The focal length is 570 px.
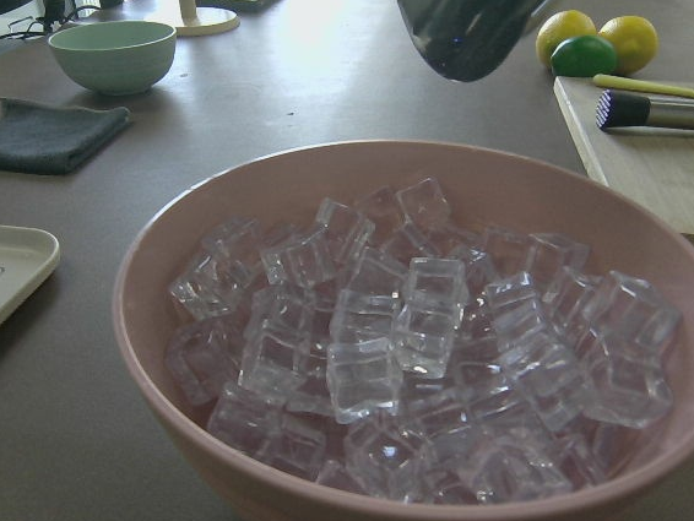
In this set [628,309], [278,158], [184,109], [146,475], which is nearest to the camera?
[628,309]

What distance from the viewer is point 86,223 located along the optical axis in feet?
1.314

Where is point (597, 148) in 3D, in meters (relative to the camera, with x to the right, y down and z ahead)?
(0.205, -0.091, 0.475)

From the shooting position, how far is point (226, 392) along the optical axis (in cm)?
19.9

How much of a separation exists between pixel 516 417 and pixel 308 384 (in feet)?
0.241

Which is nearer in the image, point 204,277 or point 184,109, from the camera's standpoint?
point 204,277

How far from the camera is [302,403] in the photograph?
0.201 meters

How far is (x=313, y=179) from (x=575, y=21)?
54.2cm

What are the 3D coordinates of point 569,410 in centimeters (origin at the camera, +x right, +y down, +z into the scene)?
(7.4, 5.0, 19.0)

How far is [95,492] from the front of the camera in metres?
0.226

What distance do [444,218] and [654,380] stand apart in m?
0.116

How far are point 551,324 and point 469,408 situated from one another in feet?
0.169

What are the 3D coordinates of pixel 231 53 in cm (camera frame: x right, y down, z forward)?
(-15.6, -27.9, 77.2)

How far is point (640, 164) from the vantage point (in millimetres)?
448

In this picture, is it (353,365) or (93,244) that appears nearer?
(353,365)

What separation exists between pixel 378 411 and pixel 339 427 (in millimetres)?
16

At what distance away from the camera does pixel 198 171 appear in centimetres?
47.2

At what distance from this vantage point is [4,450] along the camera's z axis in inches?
9.53

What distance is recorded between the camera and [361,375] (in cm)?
20.6

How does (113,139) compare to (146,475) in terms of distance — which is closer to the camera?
(146,475)

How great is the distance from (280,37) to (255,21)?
111 millimetres

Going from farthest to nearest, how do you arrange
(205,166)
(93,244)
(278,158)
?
(205,166) → (93,244) → (278,158)

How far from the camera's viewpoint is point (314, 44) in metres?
0.809
